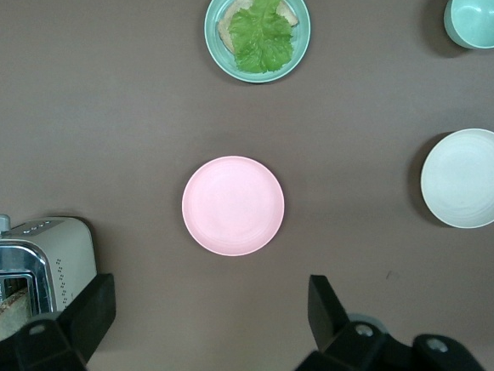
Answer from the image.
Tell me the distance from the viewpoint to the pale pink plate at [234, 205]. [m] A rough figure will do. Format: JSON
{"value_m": 0.66}
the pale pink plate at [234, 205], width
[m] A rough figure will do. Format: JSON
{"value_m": 0.20}
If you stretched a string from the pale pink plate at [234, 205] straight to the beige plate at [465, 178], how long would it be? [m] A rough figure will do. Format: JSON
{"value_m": 0.47}
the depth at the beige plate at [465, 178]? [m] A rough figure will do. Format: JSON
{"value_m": 0.66}
